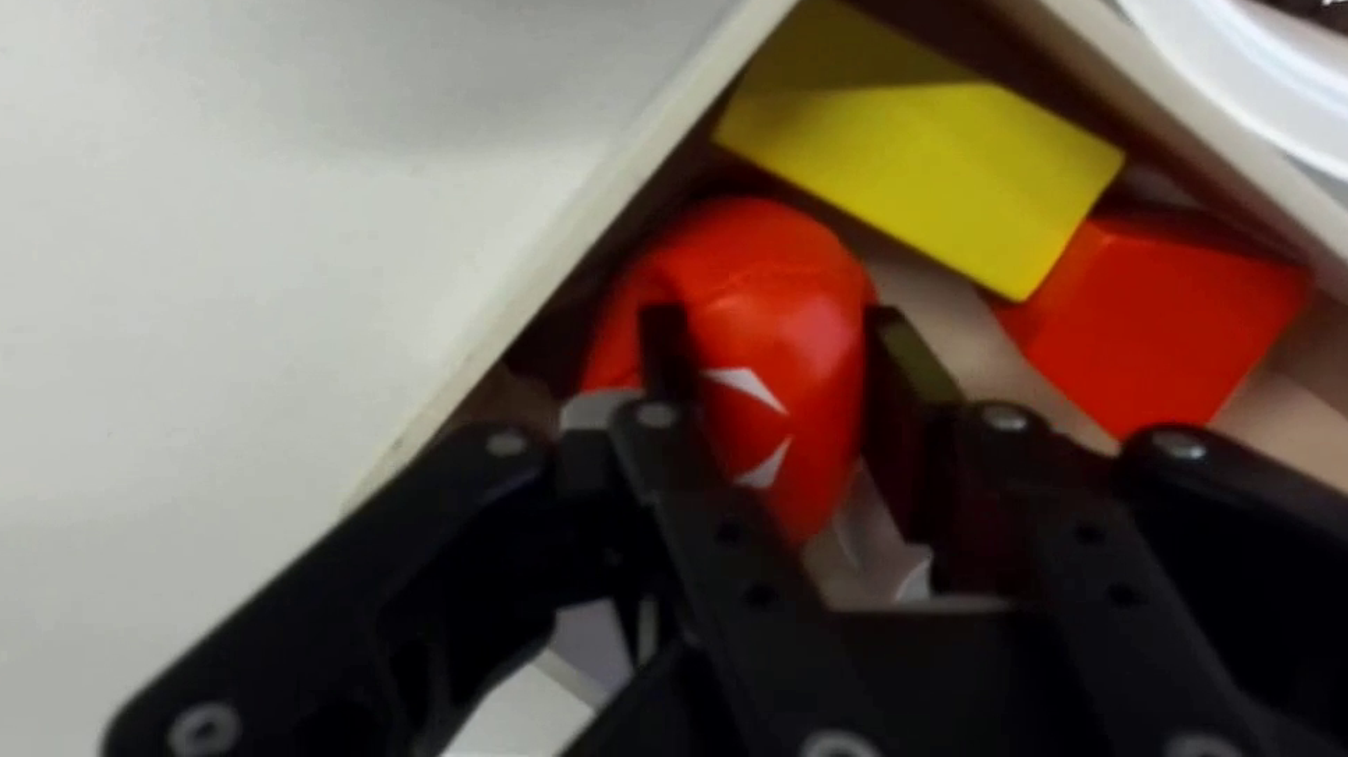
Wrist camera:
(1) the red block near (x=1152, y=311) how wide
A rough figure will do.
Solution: 3 centimeters
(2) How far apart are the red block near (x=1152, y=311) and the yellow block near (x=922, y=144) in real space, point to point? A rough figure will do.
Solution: 4 centimeters
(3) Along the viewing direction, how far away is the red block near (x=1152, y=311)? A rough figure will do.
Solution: 16 centimeters
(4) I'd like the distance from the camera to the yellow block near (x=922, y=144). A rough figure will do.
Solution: 17 centimeters
